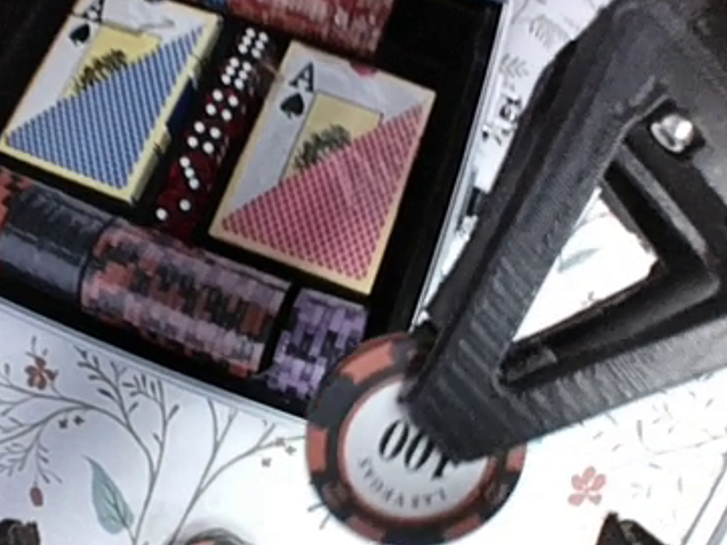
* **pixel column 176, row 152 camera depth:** 26 cm
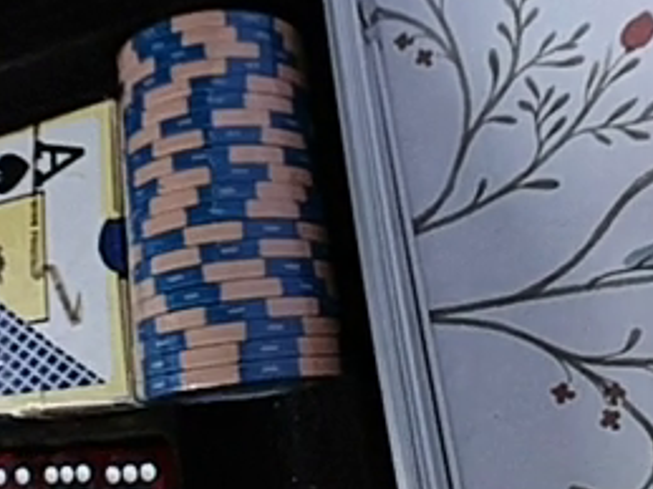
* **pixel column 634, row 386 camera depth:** 16 cm
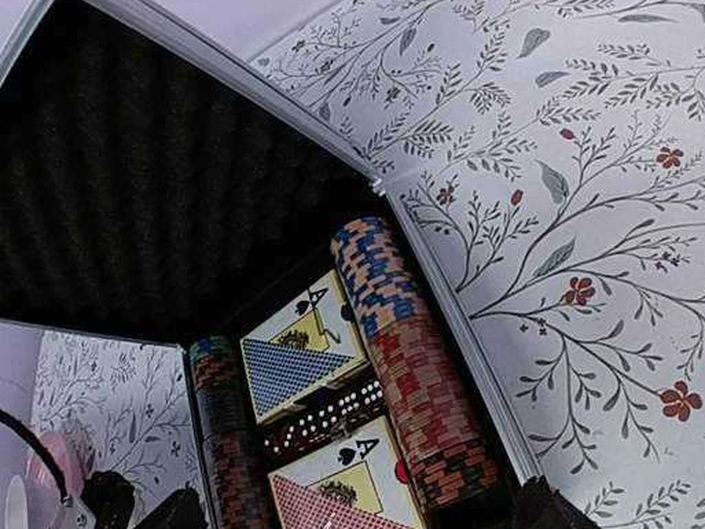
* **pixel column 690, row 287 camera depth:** 18 cm
